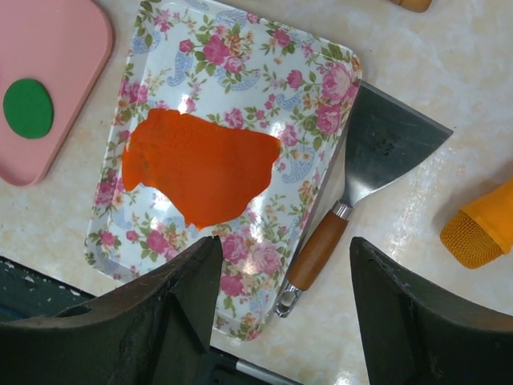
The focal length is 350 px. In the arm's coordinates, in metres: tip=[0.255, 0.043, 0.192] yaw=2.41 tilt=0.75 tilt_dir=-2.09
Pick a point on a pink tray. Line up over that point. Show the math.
Pink tray: pixel (46, 36)
Where the gripper would land: (325, 191)
Offset right in the image: about -0.291 m
Offset up in the image: about 0.153 m
Image right, in the arm's axes = (cos(yaw), sin(yaw)) = (cos(2.41), sin(2.41)) = (-0.744, 0.668)
Image up, in the arm's axes = (-sin(yaw), cos(yaw)) = (-0.668, -0.744)
Move = offset right * image right + offset up * image up = -0.291 * (-0.744, 0.668) + 0.153 * (-0.668, -0.744) = (0.114, -0.308) m
Target = tip + move = (0.255, 0.043) + (0.114, -0.308) = (0.369, -0.265) m
Distance to move = sqrt(0.114^2 + (-0.308)^2) = 0.328 m
Lined up before moving (within 0.02 m)? 0.328 >= 0.02, so no
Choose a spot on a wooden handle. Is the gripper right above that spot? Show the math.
Wooden handle: pixel (317, 250)
Where the gripper would land: (325, 191)
Offset right in the image: about -0.005 m
Offset up in the image: about -0.051 m
Image right, in the arm's axes = (cos(yaw), sin(yaw)) = (cos(2.41), sin(2.41)) = (-0.744, 0.668)
Image up, in the arm's axes = (-sin(yaw), cos(yaw)) = (-0.668, -0.744)
Move = offset right * image right + offset up * image up = -0.005 * (-0.744, 0.668) + (-0.051) * (-0.668, -0.744) = (0.038, 0.035) m
Target = tip + move = (0.255, 0.043) + (0.038, 0.035) = (0.293, 0.078) m
Distance to move = sqrt(0.038^2 + 0.035^2) = 0.052 m
Lined up (within 0.02 m)? 0.052 >= 0.02, so no
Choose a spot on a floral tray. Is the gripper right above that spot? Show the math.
Floral tray: pixel (225, 66)
Where the gripper would land: (325, 191)
Offset right in the image: about -0.094 m
Offset up in the image: about 0.115 m
Image right, in the arm's axes = (cos(yaw), sin(yaw)) = (cos(2.41), sin(2.41)) = (-0.744, 0.668)
Image up, in the arm's axes = (-sin(yaw), cos(yaw)) = (-0.668, -0.744)
Move = offset right * image right + offset up * image up = -0.094 * (-0.744, 0.668) + 0.115 * (-0.668, -0.744) = (-0.007, -0.148) m
Target = tip + move = (0.255, 0.043) + (-0.007, -0.148) = (0.248, -0.105) m
Distance to move = sqrt((-0.007)^2 + (-0.148)^2) = 0.148 m
Lined up (within 0.02 m)? 0.148 >= 0.02, so no
